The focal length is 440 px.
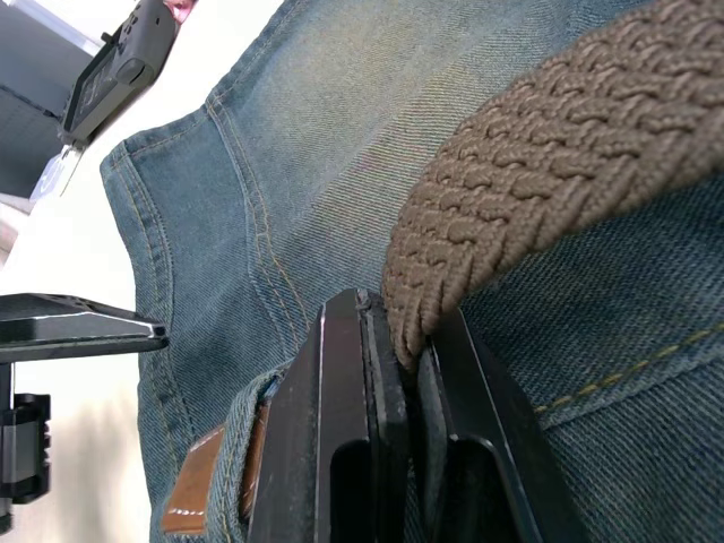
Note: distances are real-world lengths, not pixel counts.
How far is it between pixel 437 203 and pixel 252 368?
0.309 feet

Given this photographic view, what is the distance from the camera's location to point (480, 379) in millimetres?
63

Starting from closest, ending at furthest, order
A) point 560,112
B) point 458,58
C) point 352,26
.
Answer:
point 560,112
point 458,58
point 352,26

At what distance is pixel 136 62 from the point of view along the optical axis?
0.458 meters

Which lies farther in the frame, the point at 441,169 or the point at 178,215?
the point at 178,215

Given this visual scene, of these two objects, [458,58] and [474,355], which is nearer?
[474,355]

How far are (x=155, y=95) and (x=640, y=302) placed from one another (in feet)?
1.609

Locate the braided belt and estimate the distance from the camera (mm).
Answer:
[542, 146], 59 mm

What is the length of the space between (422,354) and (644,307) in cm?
4.2

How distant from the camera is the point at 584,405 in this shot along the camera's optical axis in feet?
0.253

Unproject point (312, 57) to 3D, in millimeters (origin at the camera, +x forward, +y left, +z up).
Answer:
(209, 23, 100)

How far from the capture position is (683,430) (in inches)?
2.66

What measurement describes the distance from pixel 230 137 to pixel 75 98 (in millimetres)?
521

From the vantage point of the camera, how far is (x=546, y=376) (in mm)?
83

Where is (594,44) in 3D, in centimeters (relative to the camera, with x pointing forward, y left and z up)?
(6.2, -3.3, 3.2)

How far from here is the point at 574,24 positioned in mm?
110

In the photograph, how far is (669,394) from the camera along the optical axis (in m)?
0.070

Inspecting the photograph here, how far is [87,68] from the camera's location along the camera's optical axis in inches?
23.49
